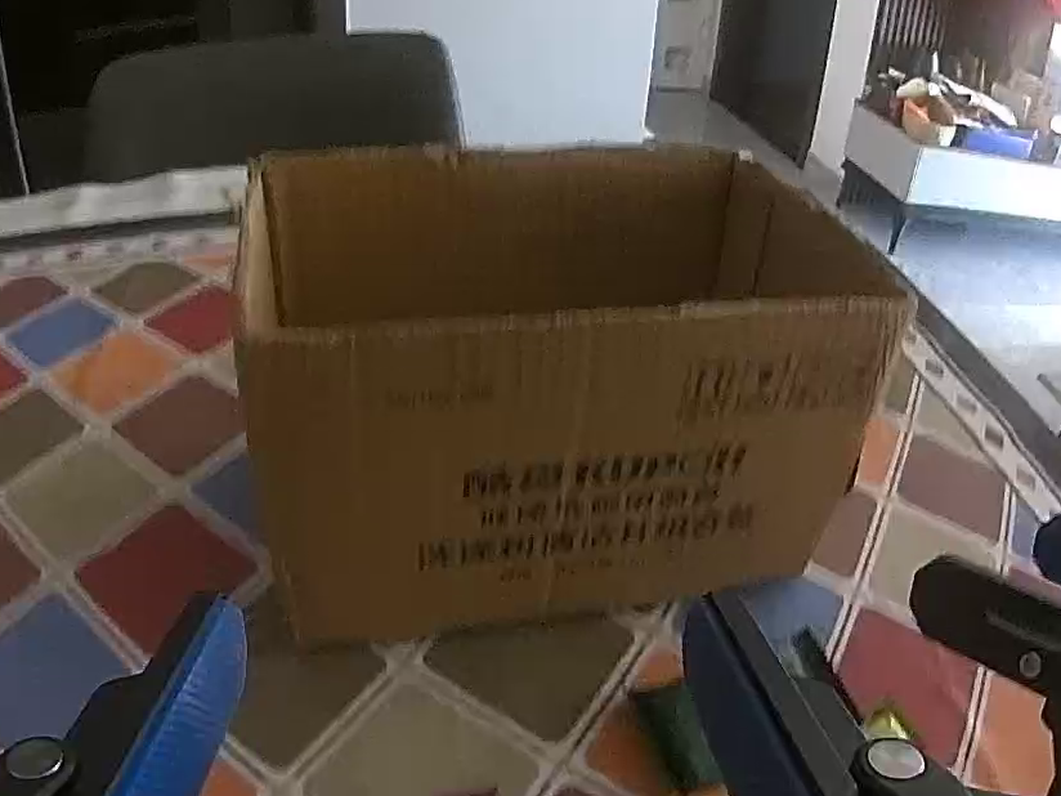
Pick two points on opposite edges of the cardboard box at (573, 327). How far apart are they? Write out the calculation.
Real span ≈ 19.8 cm
Edges: (567, 151), (584, 609)
Apparent span = √((584 − 567)² + (609 − 151)²) = 458 px
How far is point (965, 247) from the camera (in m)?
2.298
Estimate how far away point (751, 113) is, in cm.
323.9
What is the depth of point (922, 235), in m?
2.347
